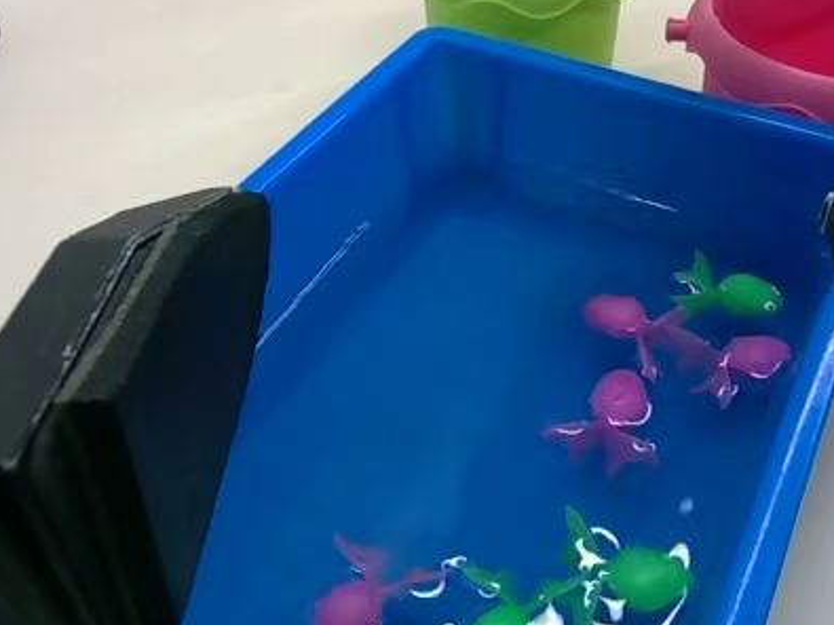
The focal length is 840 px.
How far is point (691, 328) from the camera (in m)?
0.311
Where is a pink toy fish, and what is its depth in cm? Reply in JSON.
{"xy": [347, 617], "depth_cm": 22.4}
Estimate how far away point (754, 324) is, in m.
0.313
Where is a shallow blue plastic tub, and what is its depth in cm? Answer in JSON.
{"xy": [493, 184], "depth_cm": 37.7}
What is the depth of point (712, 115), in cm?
32.3
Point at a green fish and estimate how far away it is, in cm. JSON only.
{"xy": [742, 292], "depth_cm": 31.2}
